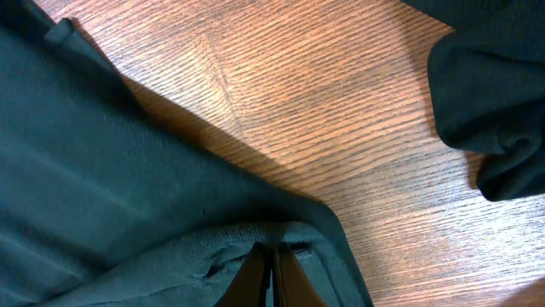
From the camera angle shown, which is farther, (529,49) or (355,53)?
(355,53)

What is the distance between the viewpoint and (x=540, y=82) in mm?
109

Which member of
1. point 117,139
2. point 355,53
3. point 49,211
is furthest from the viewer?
point 49,211

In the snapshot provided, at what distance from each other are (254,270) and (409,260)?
5.00 inches

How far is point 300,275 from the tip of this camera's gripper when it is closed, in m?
0.030

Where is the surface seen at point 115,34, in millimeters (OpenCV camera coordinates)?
(-87, -66, 154)

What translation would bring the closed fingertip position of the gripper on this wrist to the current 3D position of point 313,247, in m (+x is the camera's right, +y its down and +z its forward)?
(0.025, 0.018, 0.059)

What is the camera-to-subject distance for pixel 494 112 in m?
0.118

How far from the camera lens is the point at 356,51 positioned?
13.8cm

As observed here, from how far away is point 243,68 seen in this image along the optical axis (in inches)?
5.83

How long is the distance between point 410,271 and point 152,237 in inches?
6.31

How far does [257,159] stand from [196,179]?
37 millimetres

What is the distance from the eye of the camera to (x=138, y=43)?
6.05 inches

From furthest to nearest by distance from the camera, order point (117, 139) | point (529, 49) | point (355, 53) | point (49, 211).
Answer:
point (49, 211) > point (117, 139) > point (355, 53) > point (529, 49)

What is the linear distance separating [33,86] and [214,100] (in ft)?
0.343

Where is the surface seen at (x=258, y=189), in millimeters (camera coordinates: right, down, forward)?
(-7, 21, 156)

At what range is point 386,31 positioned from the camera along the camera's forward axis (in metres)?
0.134

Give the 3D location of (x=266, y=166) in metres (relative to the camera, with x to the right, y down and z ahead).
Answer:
(-0.002, 0.008, 0.158)

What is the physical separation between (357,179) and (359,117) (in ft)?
0.112

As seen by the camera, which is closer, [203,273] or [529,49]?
[529,49]

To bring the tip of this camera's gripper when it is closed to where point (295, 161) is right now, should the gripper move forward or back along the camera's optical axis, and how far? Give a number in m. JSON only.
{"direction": "forward", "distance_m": 0.060}

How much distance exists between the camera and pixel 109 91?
160 mm

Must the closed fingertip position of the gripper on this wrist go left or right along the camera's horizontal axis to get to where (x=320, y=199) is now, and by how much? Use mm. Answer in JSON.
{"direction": "right", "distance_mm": 29}

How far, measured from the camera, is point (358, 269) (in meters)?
0.161

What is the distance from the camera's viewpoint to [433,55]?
12.5 cm

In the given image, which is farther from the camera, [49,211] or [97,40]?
[49,211]

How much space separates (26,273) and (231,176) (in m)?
0.188
